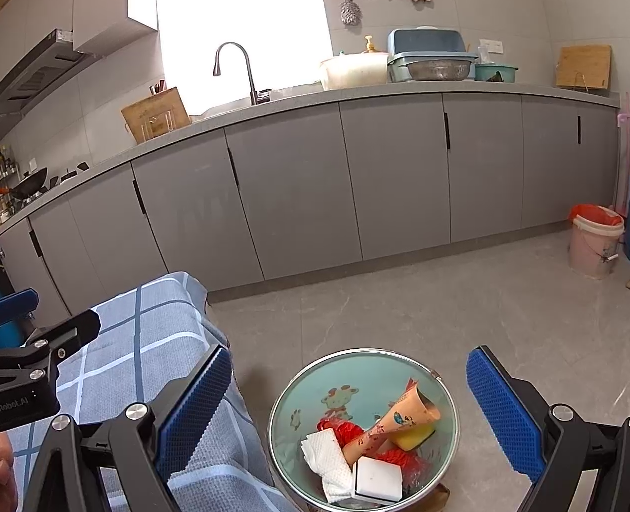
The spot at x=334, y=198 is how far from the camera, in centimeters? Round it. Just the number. 117
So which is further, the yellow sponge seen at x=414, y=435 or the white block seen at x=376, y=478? yellow sponge
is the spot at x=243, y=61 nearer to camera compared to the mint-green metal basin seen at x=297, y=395 no
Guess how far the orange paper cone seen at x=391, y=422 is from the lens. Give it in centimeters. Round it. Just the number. 32
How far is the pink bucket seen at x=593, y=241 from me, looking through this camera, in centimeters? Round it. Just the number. 85
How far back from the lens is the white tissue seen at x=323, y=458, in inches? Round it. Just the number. 13
